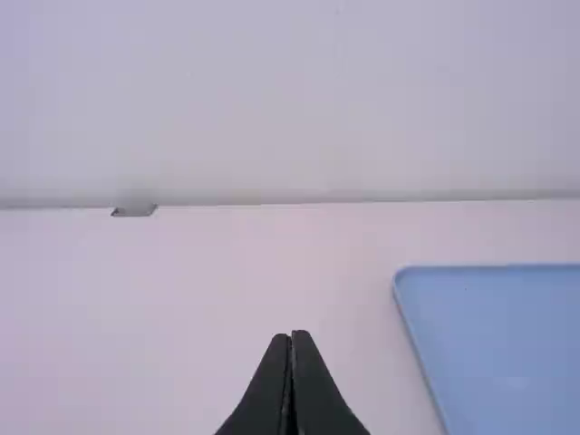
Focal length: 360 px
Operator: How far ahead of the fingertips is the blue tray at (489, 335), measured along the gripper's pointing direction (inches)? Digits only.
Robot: 7.5
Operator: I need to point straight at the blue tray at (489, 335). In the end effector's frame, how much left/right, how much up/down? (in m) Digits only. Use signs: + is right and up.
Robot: 0.191, -0.176
